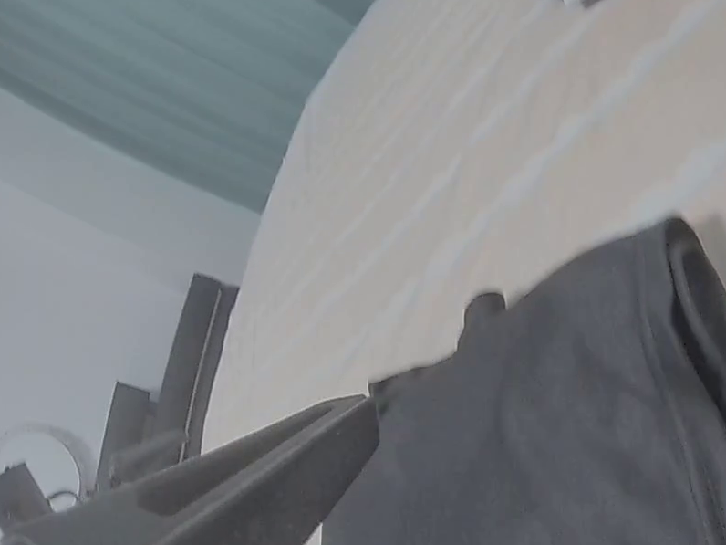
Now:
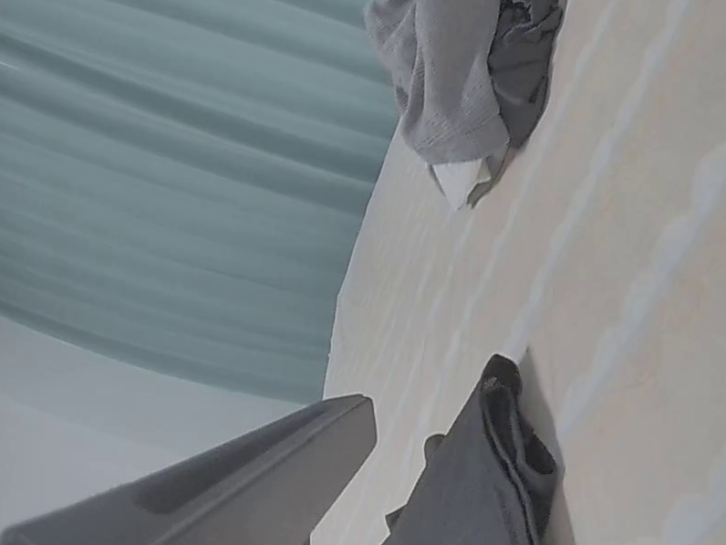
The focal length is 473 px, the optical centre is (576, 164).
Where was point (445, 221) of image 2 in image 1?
[524, 20]
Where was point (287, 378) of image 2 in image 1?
[233, 175]
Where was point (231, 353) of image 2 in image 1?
[182, 137]
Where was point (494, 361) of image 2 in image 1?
[667, 202]
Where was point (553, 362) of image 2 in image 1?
out of view
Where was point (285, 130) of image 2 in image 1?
out of view
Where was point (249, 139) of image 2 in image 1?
out of view
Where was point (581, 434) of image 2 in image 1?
out of view
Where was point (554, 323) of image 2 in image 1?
out of view
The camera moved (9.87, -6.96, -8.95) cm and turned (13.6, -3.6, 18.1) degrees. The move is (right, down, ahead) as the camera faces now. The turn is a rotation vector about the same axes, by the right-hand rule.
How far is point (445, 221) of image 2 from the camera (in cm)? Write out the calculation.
In image 1: (524, 20)
Lens distortion: small
With the camera's turn undone = (524, 20) rotated by (-13.6, 3.6, -18.1) degrees = (532, 153)
Shift in x = 532 − 445 = 87 px
Pixels from centre = 532 − 576 = -44 px
Depth = (focal length × move right − pixels from centre × move ahead) ÷ shift = (473 × 9.87 − (-44) × (-8.95)) ÷ 87 = (4668.51 − 393.8) ÷ 87 = 4274.71 ÷ 87 = 49.1 cm
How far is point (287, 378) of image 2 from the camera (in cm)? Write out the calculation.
In image 1: (233, 175)
Lens distortion: too large to triangulate
Estimated depth ≈ 218.8 cm
